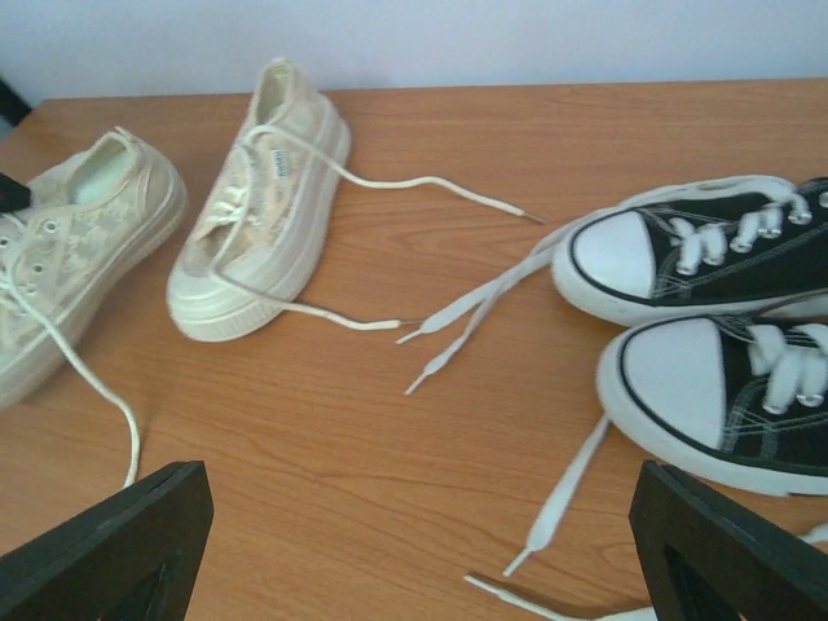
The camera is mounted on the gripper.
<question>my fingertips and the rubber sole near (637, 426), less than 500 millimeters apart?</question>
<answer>yes</answer>
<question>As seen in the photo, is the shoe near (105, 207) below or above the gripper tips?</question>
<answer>above</answer>
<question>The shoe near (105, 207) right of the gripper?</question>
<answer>no</answer>
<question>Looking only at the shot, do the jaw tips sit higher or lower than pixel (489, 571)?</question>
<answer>higher</answer>
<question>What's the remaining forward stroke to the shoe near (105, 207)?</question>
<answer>approx. 292 millimeters</answer>
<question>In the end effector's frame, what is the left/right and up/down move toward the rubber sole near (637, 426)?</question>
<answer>right by 111 millimeters / down by 96 millimeters</answer>
